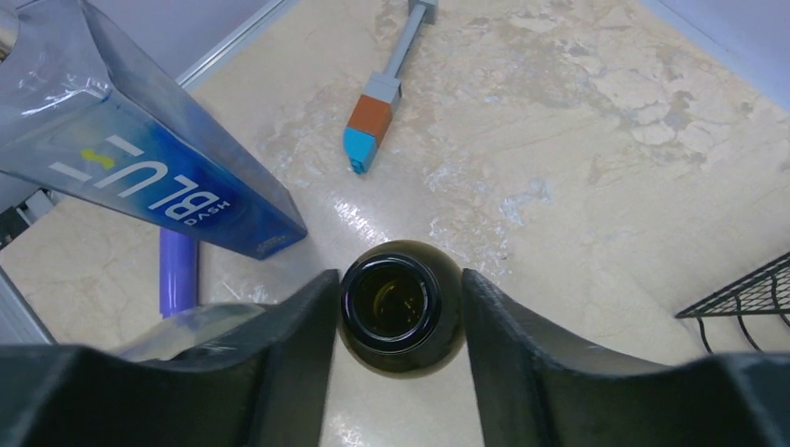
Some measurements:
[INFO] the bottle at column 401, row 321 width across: 35 millimetres
